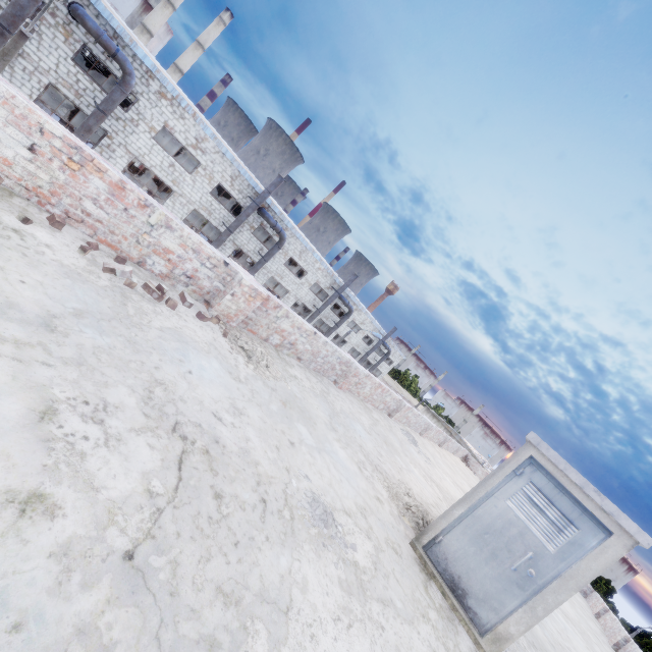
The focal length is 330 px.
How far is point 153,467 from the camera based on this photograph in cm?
216

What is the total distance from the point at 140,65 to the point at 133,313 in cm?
2101

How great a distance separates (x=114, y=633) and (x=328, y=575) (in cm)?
183

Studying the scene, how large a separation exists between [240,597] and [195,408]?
5.06ft

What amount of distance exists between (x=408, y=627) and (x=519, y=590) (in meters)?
1.77

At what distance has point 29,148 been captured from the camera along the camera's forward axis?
3207mm

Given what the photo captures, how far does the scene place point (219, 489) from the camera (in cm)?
249

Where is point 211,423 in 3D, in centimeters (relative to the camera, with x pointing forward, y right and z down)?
(304, -107, 91)

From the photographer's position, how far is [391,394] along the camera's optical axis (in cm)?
1135

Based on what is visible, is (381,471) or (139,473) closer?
(139,473)

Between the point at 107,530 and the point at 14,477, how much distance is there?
0.49 meters

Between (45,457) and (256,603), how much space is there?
148 cm

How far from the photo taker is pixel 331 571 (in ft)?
9.23

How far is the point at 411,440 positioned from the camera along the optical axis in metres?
12.0

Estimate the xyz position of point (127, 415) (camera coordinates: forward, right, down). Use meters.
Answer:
(2.32, -1.41, 0.63)

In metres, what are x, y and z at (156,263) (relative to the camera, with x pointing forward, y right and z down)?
(4.51, -2.35, -0.87)

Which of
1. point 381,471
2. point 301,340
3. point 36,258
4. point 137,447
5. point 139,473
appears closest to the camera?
point 139,473

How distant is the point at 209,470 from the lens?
2557 millimetres

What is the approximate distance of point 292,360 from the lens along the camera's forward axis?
7.22 metres

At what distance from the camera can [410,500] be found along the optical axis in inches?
244

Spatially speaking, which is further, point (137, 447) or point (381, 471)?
point (381, 471)

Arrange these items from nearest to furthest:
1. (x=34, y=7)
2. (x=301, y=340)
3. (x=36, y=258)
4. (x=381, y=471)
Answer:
(x=36, y=258) → (x=381, y=471) → (x=301, y=340) → (x=34, y=7)

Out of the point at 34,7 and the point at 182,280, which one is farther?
the point at 34,7
